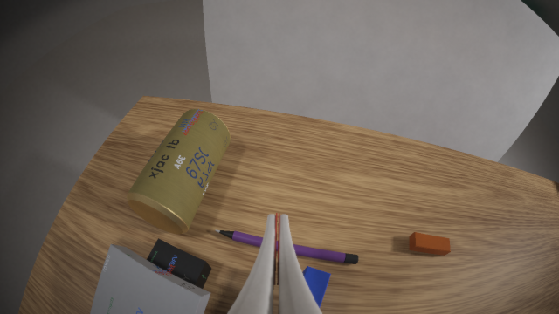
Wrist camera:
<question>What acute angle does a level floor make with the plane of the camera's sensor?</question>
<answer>41 deg</answer>
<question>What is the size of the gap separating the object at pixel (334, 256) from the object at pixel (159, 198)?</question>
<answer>24 millimetres</answer>
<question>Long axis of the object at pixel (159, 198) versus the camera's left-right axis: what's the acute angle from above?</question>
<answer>77 deg</answer>
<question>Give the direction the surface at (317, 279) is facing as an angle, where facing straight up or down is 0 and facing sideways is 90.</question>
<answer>0 deg</answer>
